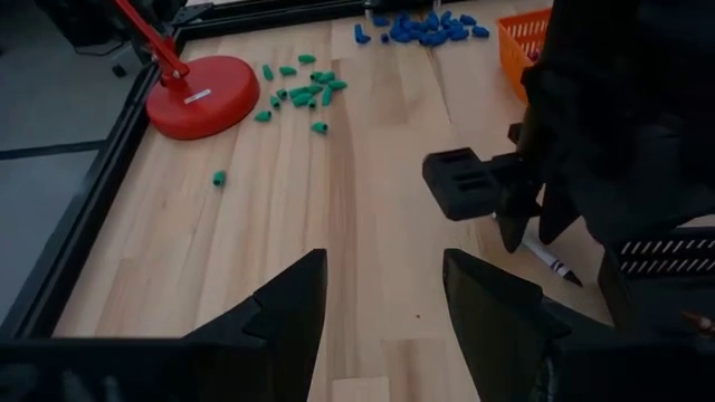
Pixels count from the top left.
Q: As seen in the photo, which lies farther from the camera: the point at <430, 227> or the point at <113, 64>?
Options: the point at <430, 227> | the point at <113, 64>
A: the point at <113, 64>
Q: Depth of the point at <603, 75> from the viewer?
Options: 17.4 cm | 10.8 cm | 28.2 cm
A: 17.4 cm
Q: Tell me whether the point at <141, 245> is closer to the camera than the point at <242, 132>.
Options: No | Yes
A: Yes
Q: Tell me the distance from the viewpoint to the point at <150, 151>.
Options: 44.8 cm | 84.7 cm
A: 44.8 cm
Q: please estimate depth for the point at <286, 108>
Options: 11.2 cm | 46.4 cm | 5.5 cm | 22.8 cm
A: 46.4 cm
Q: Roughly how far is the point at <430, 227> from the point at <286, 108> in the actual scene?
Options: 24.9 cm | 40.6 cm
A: 24.9 cm
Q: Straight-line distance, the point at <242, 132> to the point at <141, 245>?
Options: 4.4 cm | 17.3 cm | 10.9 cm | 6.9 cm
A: 17.3 cm
